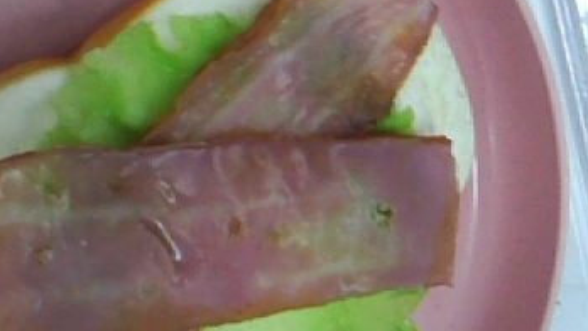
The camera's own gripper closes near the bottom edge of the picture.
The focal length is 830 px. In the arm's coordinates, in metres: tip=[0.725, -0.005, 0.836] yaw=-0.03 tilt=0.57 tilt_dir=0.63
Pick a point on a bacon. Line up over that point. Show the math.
Bacon: at (105, 250)
Where the gripper would land: (142, 239)
Error right in the image ≈ -0.008 m
Error up in the image ≈ -0.001 m
Image right, in the arm's axes = (cos(yaw), sin(yaw)) = (cos(-0.03), sin(-0.03)) = (1.000, -0.030)
Image up, in the arm's axes = (-sin(yaw), cos(yaw)) = (0.030, 1.000)
Move = error right · image right + error up · image up = -0.008 · (1.000, -0.030) + (-0.001) · (0.030, 1.000) = (-0.008, -0.001) m
Goal = tip + move = (0.725, -0.005) + (-0.008, -0.001) = (0.717, -0.006) m
Distance to move = √((-0.008)² + (-0.001)²) = 0.008 m
Lined up before the move (within 0.02 m)? 0.008 < 0.02, so yes
